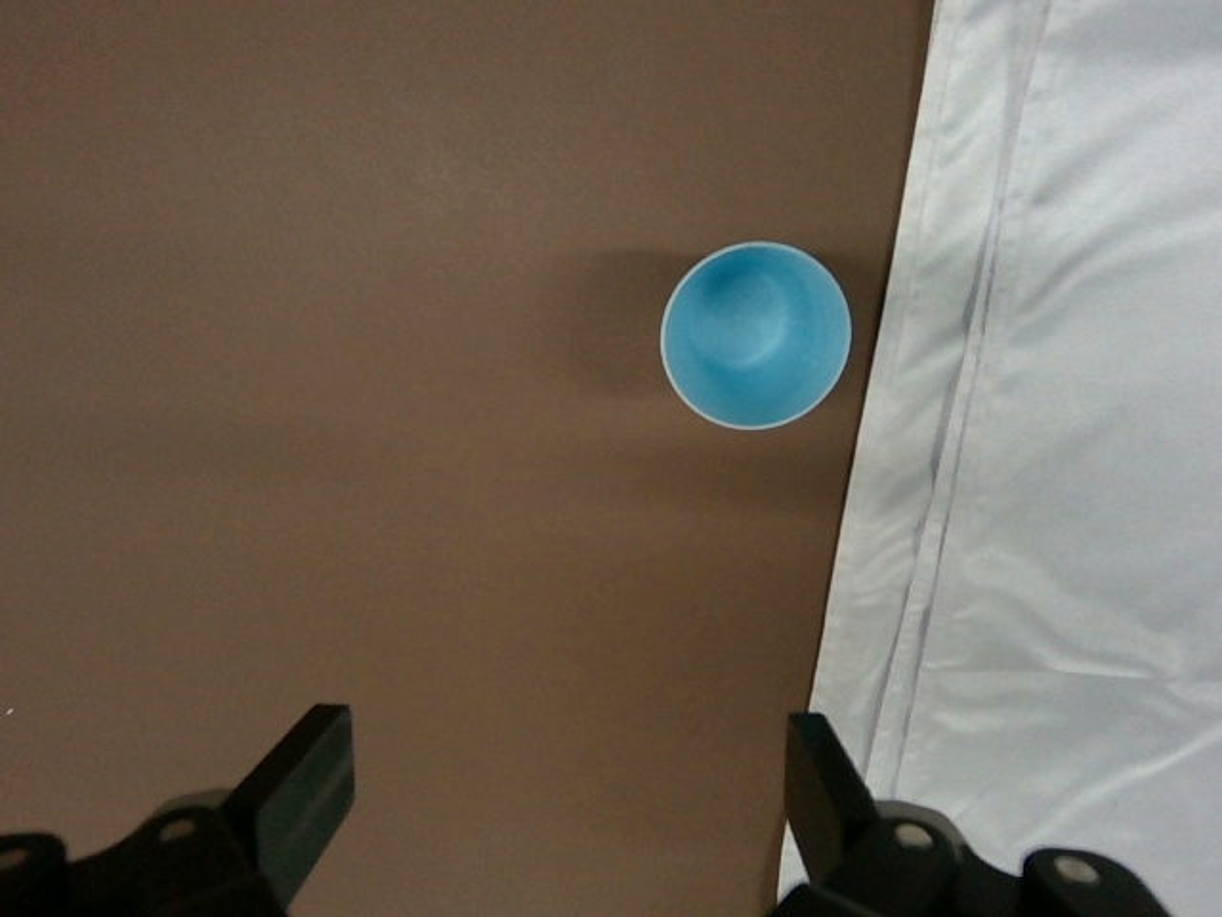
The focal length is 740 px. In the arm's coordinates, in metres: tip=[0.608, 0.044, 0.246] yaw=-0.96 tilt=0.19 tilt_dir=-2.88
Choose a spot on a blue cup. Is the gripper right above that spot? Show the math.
Blue cup: at (757, 333)
Going straight down, the gripper lands at: (627, 457)
Offset right in the picture ≈ 0.068 m
Offset up in the picture ≈ 0.066 m
Picture right, in the arm's axes = (cos(yaw), sin(yaw)) = (cos(-0.96), sin(-0.96)) = (0.574, -0.819)
Picture up, in the arm's axes = (-sin(yaw), cos(yaw)) = (0.819, 0.574)
Move = offset right × picture right + offset up × picture up = 0.068 × (0.574, -0.819) + 0.066 × (0.819, 0.574) = (0.093, -0.018) m
Target = tip + move = (0.608, 0.044) + (0.093, -0.018) = (0.701, 0.026) m
Length of the move = √(0.093² + (-0.018)²) = 0.095 m
Lined up (within 0.02 m)? 0.095 ≥ 0.02, so no
